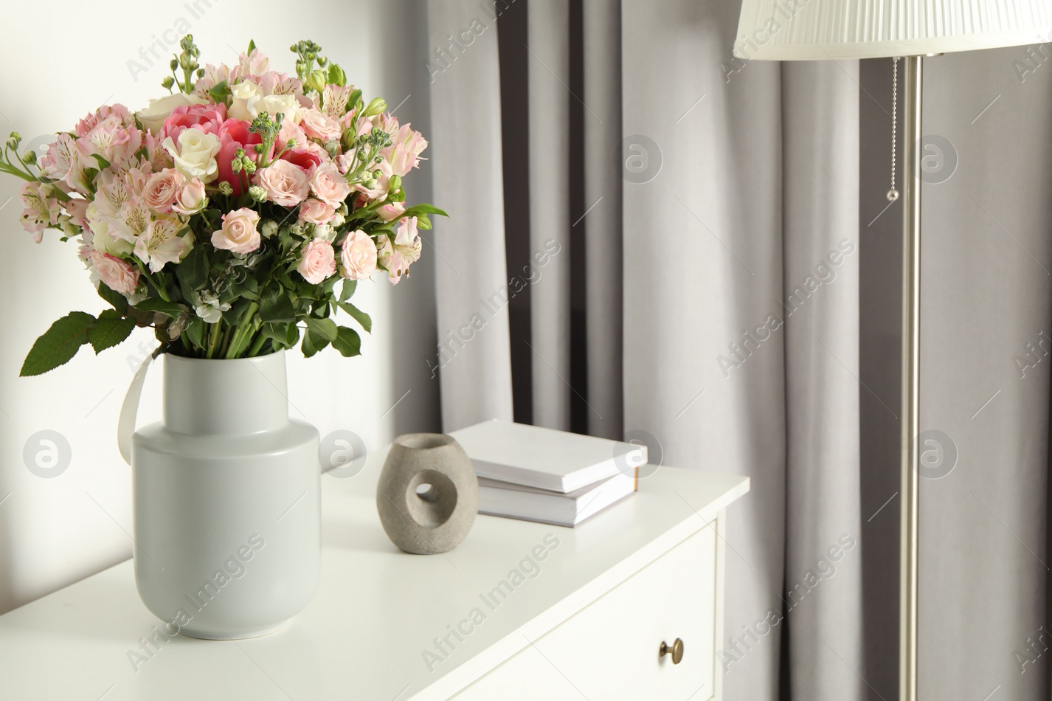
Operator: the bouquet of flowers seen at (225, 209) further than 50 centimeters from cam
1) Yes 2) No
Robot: 1
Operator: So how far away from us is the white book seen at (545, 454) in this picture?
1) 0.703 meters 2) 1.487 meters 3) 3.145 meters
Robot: 2
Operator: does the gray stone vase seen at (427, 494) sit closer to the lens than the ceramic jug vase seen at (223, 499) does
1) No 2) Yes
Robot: 1
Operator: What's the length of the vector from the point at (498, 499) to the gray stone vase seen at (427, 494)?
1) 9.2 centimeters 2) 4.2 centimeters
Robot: 1
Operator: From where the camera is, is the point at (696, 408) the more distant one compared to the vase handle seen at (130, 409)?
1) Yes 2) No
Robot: 1
